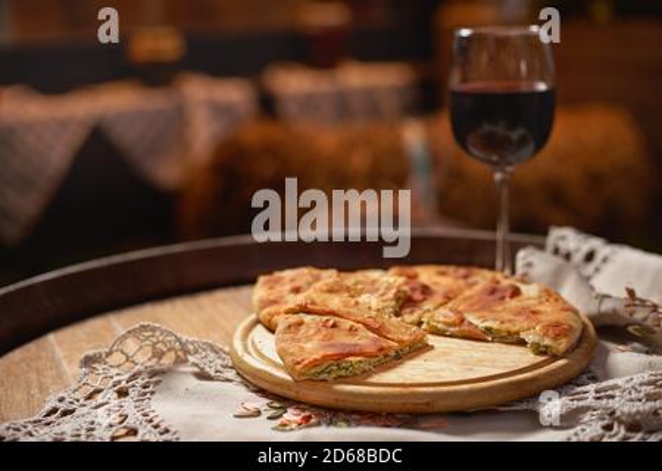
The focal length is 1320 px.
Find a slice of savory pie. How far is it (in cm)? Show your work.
Location: (509, 315)
Endpoints: (425, 314), (581, 324)
Apparent span = sqrt((581 - 425)^2 + (324 - 314)^2) = 156 px
Actual span ≈ 12.8 cm
Distance from the camera = focal length * actual span / apparent span = 1320 * 12.8 / 156 = 108.3 cm
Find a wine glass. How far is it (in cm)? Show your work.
Location: (502, 106)
Endpoints: (502, 27), (505, 271)
Apparent span = sqrt((505 - 502)^2 + (271 - 27)^2) = 244 px
Actual span ≈ 22.6 cm
Distance from the camera = focal length * actual span / apparent span = 1320 * 22.6 / 244 = 122.3 cm
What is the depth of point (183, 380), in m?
1.060
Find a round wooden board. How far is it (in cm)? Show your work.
Location: (417, 376)
Endpoints: (240, 373), (587, 364)
Apparent span = sqrt((587 - 240)^2 + (373 - 364)^2) = 347 px
Actual span ≈ 26.3 cm
Distance from the camera = focal length * actual span / apparent span = 1320 * 26.3 / 347 = 100.0 cm
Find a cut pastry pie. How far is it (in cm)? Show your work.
Location: (403, 315)
Endpoints: (259, 318), (577, 312)
Apparent span = sqrt((577 - 259)^2 + (318 - 312)^2) = 318 px
Actual span ≈ 26.2 cm
Distance from the camera = focal length * actual span / apparent span = 1320 * 26.2 / 318 = 108.8 cm
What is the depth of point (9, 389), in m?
1.060
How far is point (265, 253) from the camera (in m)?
1.394
